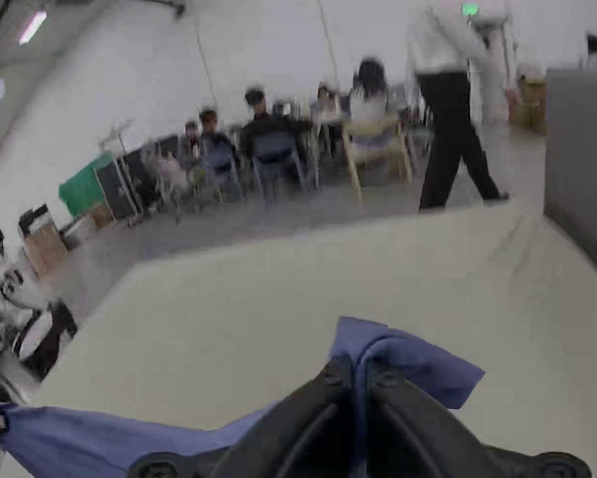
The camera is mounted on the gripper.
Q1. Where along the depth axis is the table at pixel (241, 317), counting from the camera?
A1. Somewhere near 80.6 cm.

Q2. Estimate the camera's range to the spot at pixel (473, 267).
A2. Close to 65.1 cm.

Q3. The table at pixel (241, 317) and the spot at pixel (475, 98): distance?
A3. It comes to 607.1 cm.

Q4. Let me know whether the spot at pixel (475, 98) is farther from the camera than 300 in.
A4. No

